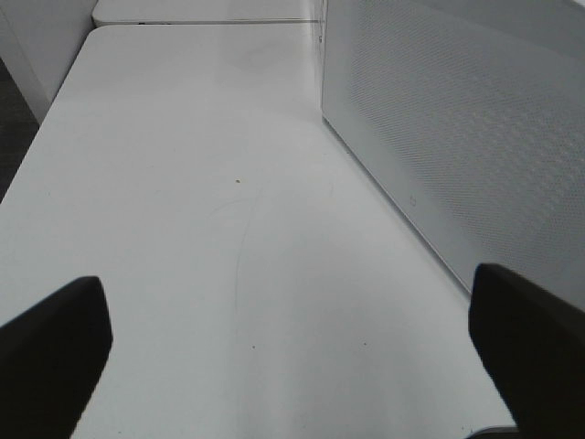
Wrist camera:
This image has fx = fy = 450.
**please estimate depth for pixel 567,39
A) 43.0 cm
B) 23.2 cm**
B

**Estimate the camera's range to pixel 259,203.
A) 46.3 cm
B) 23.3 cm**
A

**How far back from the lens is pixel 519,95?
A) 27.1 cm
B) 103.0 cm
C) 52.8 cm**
A

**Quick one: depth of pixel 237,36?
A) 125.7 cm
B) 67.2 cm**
B

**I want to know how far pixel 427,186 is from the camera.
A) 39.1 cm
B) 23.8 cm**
A

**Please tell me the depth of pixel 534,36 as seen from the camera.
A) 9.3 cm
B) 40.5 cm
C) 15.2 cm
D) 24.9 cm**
D

